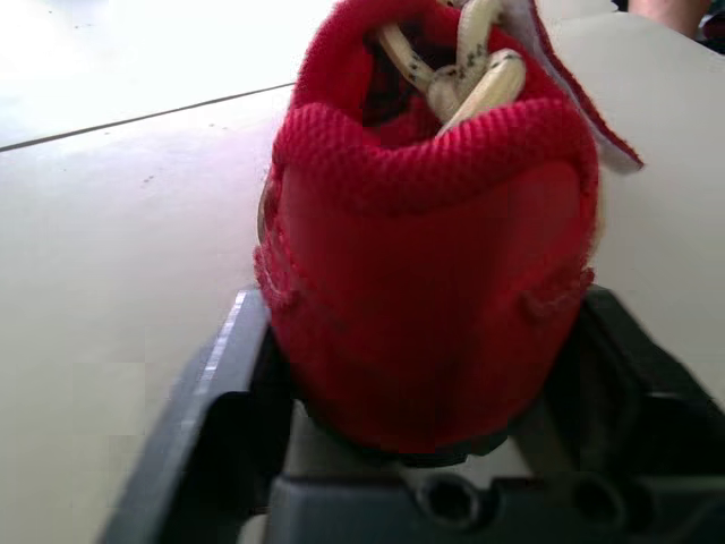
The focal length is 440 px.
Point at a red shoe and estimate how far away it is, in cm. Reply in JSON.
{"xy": [424, 274], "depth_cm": 5.7}
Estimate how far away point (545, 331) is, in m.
0.065
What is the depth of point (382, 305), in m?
0.059
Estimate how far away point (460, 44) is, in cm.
6.7
